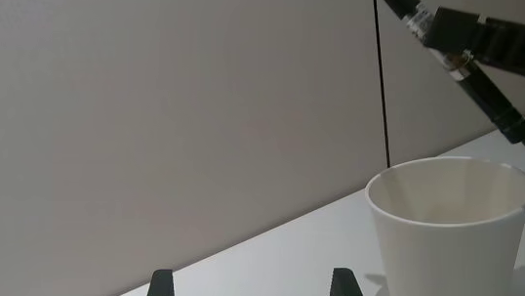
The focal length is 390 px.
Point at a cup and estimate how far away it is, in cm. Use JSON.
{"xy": [450, 249], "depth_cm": 19.7}
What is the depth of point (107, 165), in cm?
36.0
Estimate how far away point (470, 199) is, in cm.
25.1
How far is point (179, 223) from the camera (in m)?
0.41
